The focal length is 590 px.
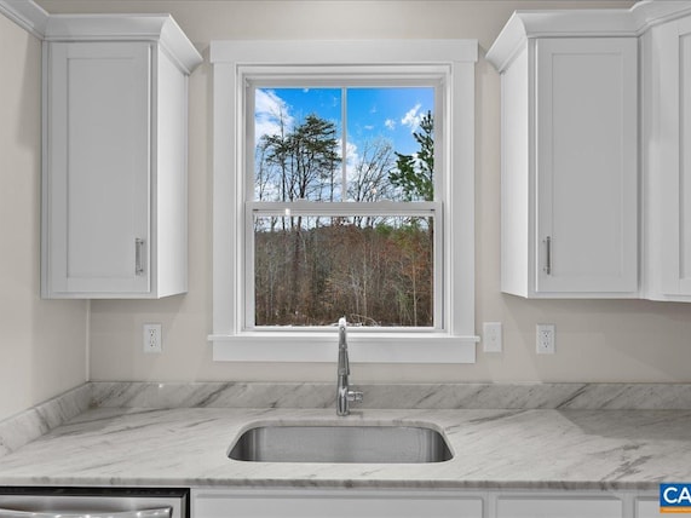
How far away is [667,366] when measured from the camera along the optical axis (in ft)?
7.35

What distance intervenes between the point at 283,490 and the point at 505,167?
1376mm

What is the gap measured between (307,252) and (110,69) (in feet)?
3.18

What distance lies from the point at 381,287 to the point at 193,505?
1112 mm

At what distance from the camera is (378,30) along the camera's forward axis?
2.26 meters

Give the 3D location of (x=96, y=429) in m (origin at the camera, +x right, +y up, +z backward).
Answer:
(-0.83, -0.56, -1.96)

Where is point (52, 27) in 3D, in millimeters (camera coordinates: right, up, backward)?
(-947, 750, -1918)

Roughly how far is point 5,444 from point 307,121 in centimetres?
153

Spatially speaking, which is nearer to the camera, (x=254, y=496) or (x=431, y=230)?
(x=254, y=496)

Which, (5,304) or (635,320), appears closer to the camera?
(5,304)

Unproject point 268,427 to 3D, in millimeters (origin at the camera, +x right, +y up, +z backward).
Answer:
(-273, -596, -2095)

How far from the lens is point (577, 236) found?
6.30ft

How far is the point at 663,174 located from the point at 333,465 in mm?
1340

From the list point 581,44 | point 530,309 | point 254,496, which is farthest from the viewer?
point 530,309

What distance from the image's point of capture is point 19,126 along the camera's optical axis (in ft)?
6.01

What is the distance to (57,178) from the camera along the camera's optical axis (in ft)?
6.32

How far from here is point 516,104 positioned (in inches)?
81.6

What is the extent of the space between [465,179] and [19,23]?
1.57 metres

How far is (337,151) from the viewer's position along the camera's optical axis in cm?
240

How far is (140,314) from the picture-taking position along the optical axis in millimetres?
2283

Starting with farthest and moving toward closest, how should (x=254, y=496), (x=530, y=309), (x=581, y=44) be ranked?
(x=530, y=309) → (x=581, y=44) → (x=254, y=496)

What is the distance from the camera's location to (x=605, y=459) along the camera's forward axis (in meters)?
1.68
